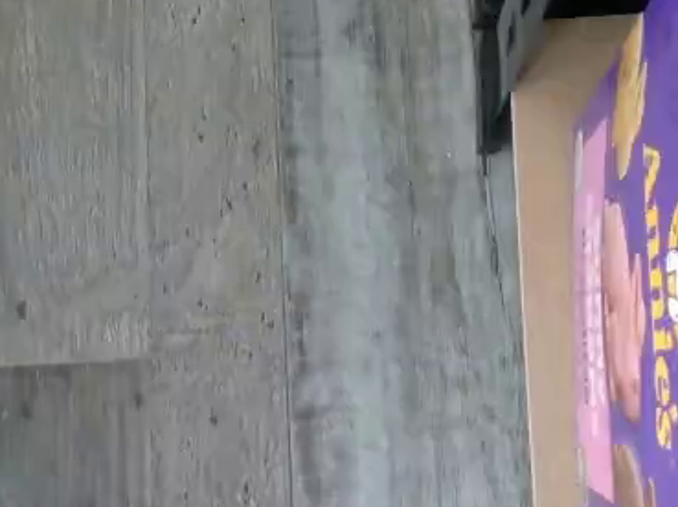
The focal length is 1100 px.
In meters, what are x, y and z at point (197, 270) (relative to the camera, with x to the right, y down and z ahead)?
(-0.059, 0.007, 0.460)

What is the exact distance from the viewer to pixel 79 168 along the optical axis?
0.467 metres

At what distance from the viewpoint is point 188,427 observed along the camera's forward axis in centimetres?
45.2

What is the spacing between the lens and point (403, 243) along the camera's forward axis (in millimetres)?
460

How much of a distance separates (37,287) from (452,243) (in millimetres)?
174

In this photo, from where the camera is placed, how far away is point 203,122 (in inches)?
18.45

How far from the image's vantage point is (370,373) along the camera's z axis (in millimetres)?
453

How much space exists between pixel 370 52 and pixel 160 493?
0.203 metres

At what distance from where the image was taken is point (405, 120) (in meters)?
0.467

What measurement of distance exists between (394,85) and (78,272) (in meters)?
0.155

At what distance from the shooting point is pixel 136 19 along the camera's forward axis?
0.476 m

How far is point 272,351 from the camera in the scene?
0.455m

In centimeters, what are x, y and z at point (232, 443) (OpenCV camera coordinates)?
(-4.3, 7.7, 45.0)

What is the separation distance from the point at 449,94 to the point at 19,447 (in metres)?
0.230

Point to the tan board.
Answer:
(548, 333)
